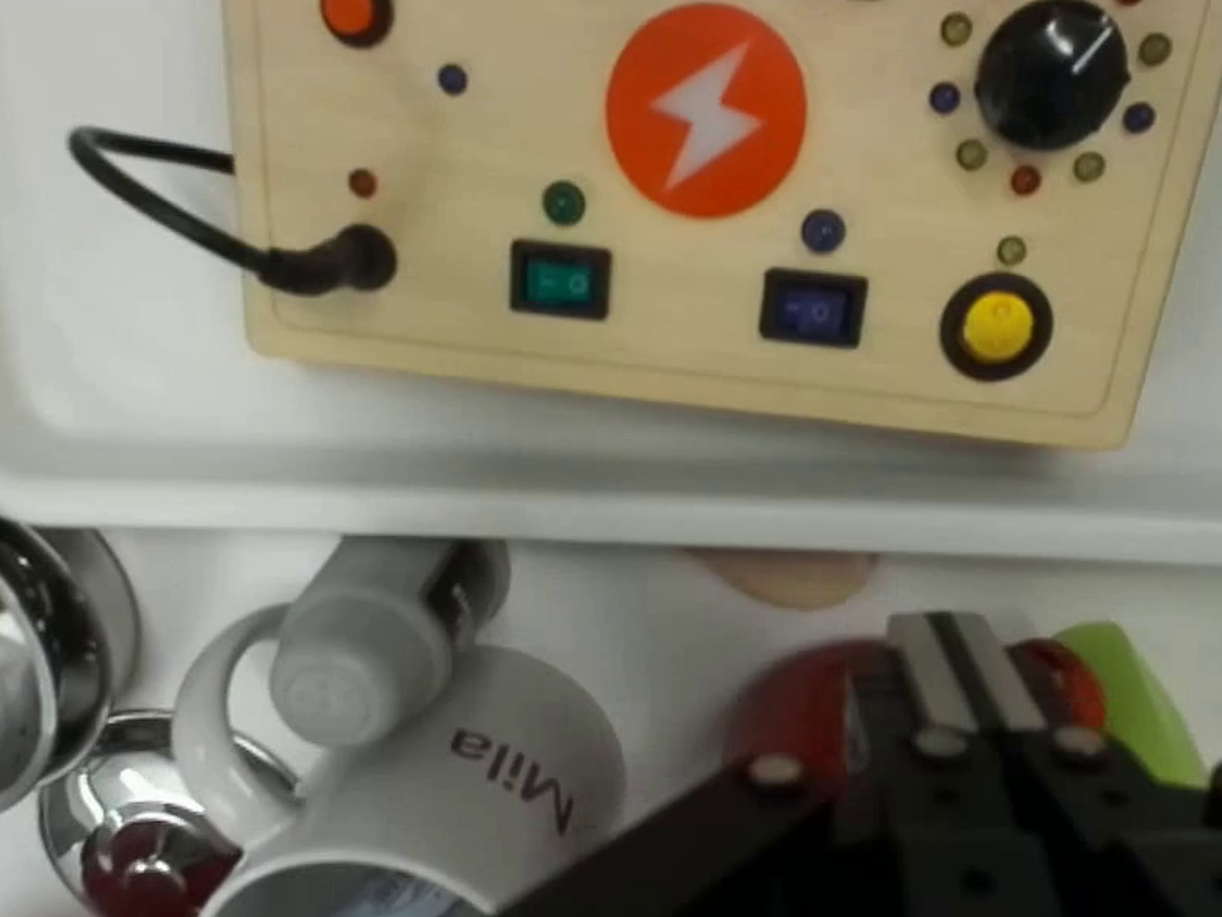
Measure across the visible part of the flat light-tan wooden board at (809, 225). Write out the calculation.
True size ≈ 18.9 cm
Endpoints: (163, 225), (1185, 225)
Size in pixels = 1185 - 163 = 1022 px
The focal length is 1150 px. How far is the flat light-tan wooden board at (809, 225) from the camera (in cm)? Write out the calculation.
Distance from the camera = focal length × true size / size in pixels = 1150 × 18.9 / 1022 = 21.3 cm
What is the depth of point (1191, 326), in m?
0.259
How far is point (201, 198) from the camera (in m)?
0.265
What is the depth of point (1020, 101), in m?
0.213
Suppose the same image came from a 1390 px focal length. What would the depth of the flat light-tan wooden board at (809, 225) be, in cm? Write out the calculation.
Distance from the camera = focal length × true size / size in pixels = 1390 × 18.9 / 1022 = 25.7 cm
